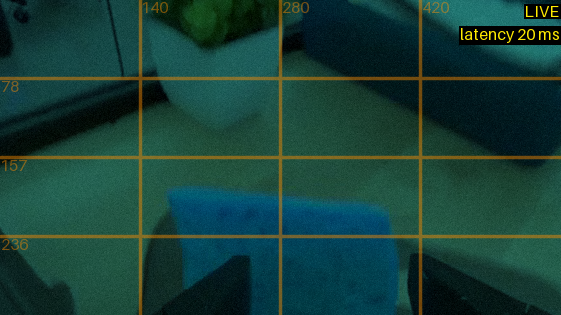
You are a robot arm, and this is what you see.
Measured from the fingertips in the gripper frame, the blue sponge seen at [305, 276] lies one centimetre left, one centimetre down and one centimetre forward.
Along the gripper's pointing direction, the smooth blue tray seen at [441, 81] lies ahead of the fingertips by twenty-three centimetres.
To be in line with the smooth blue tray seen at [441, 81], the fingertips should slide eleven centimetres right.
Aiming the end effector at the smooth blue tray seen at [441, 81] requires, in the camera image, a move up.
